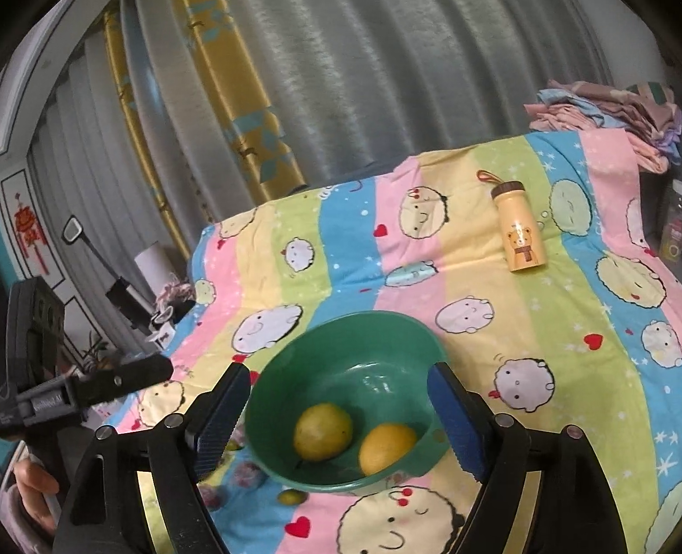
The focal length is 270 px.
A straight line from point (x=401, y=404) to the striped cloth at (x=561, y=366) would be 19 cm long.
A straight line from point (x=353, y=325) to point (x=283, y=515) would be 24 cm long.
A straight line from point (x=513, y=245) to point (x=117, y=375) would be 48 cm long.
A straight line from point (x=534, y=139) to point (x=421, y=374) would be 49 cm long.
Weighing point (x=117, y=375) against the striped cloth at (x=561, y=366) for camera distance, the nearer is point (x=117, y=375).
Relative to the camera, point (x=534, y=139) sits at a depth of 38 cm.
